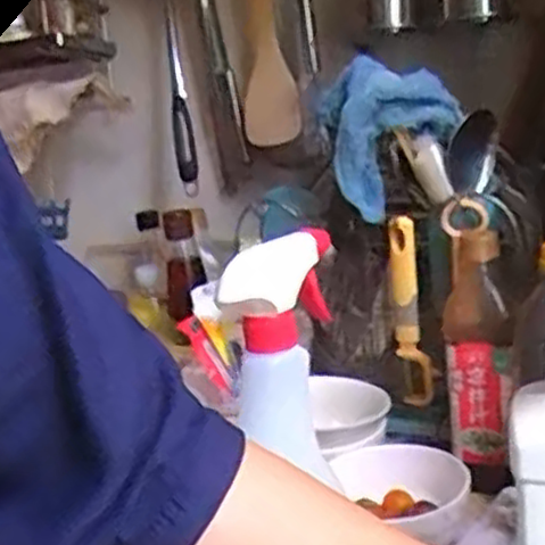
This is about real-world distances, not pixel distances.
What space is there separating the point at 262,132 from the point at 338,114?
267 mm

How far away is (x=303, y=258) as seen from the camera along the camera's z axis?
506mm

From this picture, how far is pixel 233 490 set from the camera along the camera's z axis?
356 millimetres

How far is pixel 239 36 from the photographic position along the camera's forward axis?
102.0 cm

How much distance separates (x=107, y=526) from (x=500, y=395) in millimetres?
496

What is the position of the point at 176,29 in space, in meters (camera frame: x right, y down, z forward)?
(-0.119, -0.302, 1.055)

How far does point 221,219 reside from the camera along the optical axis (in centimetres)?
111.6

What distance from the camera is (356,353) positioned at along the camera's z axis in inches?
34.52

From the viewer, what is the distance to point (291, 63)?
99.4cm

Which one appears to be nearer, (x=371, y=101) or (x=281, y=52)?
(x=371, y=101)

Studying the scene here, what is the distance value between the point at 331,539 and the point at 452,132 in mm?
501

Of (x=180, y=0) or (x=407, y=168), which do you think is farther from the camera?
(x=180, y=0)

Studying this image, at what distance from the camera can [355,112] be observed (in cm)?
74.7

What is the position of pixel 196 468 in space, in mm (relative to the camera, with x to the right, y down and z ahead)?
(-33, 84, 351)

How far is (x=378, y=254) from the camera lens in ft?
2.721

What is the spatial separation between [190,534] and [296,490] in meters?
0.052

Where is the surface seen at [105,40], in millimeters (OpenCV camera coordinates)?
(-218, -302, 1105)

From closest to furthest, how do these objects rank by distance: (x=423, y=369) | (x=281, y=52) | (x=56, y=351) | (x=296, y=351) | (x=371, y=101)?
1. (x=56, y=351)
2. (x=296, y=351)
3. (x=371, y=101)
4. (x=423, y=369)
5. (x=281, y=52)

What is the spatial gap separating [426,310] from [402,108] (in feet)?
0.687

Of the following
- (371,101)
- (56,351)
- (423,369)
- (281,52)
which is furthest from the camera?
(281,52)

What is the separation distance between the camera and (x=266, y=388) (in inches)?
19.97

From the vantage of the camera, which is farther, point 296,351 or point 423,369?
point 423,369

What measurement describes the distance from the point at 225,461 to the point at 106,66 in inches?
33.60
